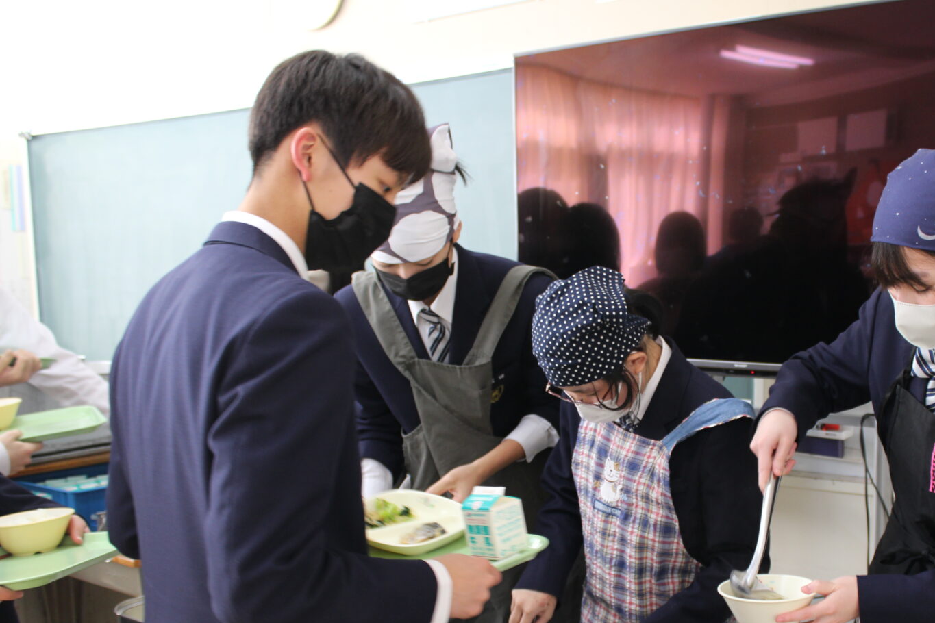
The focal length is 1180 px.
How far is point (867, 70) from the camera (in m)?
2.464
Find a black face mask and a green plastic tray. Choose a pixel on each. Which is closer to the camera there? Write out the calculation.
Black face mask: pixel (348, 231), depth ≈ 145.4 cm
Green plastic tray: pixel (466, 548), depth ≈ 169.0 cm
Comparison: 145.4 < 169.0
Closer: black face mask
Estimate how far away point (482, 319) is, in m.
2.291
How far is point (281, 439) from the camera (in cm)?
124.1
